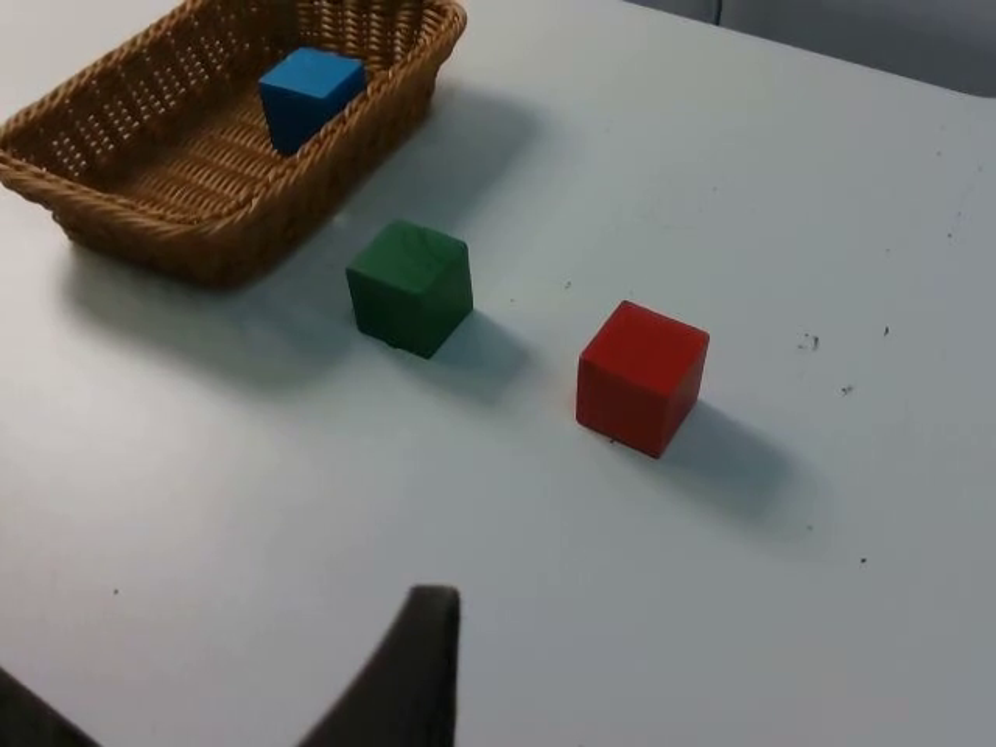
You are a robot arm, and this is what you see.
| lens-to-blue cube at column 313, row 84 distance | 61 cm. |
| the green cube at column 410, row 279 width, estimated | 8 cm. |
| distance from camera to the green cube at column 410, row 279 | 51 cm. |
